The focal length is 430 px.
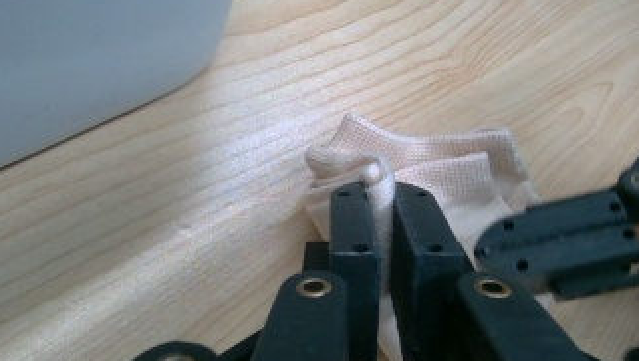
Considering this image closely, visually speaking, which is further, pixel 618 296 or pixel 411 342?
pixel 618 296

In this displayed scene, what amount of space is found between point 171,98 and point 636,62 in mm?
313

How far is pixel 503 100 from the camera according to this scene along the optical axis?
8.64 inches

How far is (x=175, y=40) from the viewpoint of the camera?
127 millimetres

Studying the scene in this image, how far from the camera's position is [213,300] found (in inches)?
4.95

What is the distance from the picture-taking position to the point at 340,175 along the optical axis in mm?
118

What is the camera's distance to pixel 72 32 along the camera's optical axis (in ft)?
0.318

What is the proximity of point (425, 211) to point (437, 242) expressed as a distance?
13 millimetres

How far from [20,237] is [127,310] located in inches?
1.35

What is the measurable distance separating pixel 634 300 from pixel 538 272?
0.397ft

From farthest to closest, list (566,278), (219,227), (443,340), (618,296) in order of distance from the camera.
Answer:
1. (618,296)
2. (219,227)
3. (566,278)
4. (443,340)

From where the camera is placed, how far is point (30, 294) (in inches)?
4.39

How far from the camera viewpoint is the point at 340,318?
63 millimetres

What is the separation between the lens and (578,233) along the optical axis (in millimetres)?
111

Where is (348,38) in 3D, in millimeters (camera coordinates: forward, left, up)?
(200, -13, 65)

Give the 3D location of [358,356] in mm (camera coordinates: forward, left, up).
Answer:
(78, -7, -33)

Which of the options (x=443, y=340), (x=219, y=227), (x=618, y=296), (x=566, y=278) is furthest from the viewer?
(x=618, y=296)

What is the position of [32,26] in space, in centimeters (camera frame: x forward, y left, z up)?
(8.8, 5.7, 3.1)

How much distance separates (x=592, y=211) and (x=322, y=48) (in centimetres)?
12.5

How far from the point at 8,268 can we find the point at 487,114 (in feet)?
0.646

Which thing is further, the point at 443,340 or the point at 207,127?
the point at 207,127

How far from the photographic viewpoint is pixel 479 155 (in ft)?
0.448

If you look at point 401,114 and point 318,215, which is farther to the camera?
point 401,114
